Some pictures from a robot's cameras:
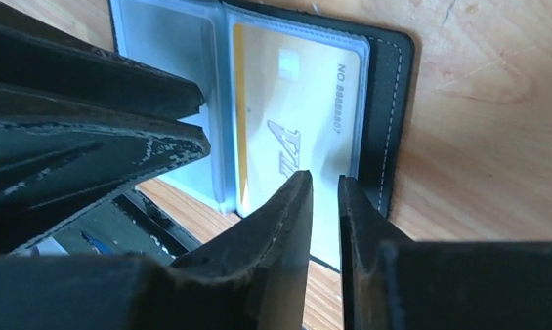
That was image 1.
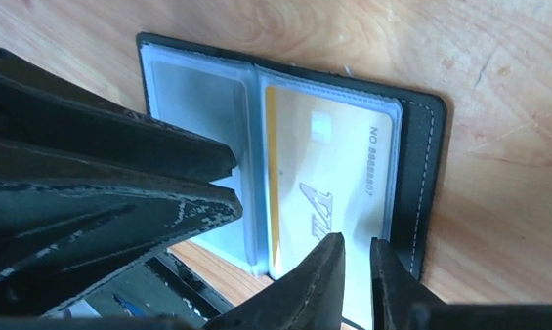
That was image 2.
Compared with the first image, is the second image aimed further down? no
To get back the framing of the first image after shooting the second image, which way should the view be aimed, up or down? down
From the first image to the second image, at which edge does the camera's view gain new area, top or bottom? top
